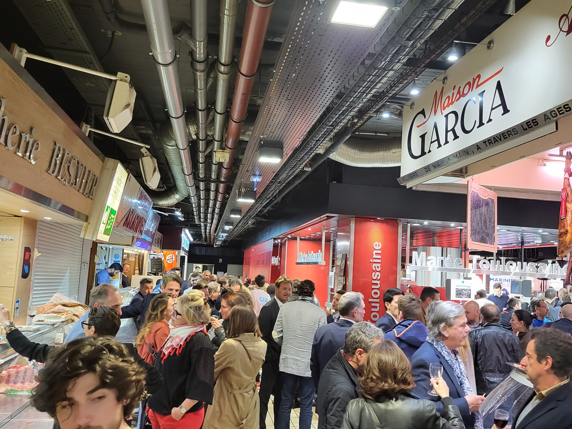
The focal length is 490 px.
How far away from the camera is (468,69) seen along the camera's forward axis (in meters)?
3.93

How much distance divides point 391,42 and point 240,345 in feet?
9.13

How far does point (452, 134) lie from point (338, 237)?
284 inches

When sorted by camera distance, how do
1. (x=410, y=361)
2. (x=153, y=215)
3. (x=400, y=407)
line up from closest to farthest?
(x=400, y=407)
(x=410, y=361)
(x=153, y=215)

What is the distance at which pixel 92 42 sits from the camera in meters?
6.27

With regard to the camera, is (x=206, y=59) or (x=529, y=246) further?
(x=529, y=246)

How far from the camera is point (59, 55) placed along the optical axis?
5.77m

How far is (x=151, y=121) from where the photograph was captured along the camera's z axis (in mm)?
9240

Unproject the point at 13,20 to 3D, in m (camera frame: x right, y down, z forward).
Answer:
(-2.80, -2.00, 5.11)

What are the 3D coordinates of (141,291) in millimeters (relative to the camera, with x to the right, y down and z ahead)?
(-2010, 1070, 6864)

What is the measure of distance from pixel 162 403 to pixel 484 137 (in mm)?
2880

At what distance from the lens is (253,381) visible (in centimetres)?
378

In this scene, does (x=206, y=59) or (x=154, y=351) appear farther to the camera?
(x=206, y=59)

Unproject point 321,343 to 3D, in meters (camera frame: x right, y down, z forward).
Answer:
(0.31, 1.10, 4.19)

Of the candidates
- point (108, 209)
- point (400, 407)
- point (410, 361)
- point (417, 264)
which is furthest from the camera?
point (417, 264)

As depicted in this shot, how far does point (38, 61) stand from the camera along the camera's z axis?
606 centimetres

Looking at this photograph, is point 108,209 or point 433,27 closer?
point 433,27

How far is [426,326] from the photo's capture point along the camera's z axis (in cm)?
448

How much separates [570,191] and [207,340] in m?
3.52

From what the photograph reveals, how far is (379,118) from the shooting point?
27.6 feet

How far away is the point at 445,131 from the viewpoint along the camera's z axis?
411 cm

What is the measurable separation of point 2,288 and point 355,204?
630 centimetres

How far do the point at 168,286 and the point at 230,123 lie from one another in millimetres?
2241
